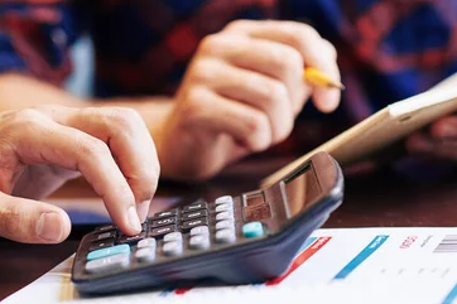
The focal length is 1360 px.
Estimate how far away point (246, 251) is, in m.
0.755
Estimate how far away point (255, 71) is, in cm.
98.1
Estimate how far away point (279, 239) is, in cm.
75.0
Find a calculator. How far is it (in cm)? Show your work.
Pixel: (213, 237)
Edges: (75, 280), (342, 197)
Size in pixels = sqrt((342 - 75)^2 + (280 - 197)^2) = 280 px
Physical size: about 15.9 cm
Distance = focal length * physical size / size in pixels = 1360 * 15.9 / 280 = 77.2 cm
